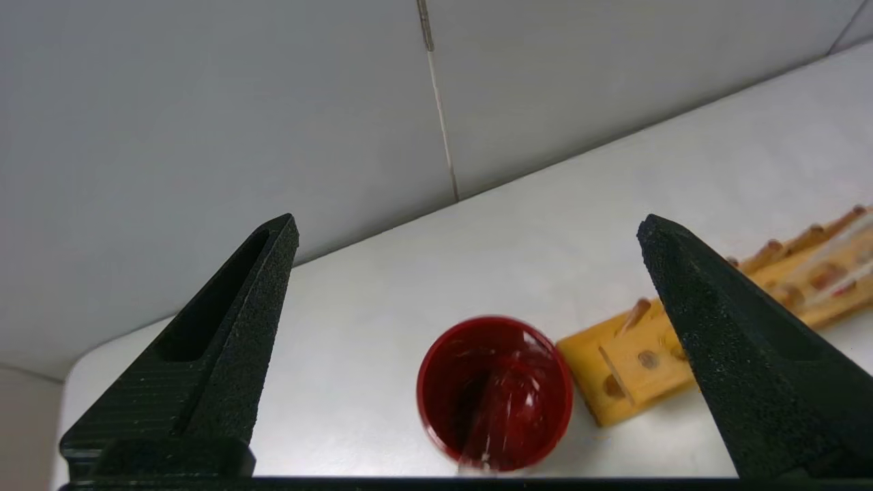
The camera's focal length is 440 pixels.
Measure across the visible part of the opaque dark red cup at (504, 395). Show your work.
Physical span ≈ 8.2 cm
Opposite edges: (417, 378), (572, 409)
Span in the image = sqrt((572 - 417)^2 + (409 - 378)^2) = 158 px
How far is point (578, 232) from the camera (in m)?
0.374
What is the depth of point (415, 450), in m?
0.314
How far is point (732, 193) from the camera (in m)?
0.371
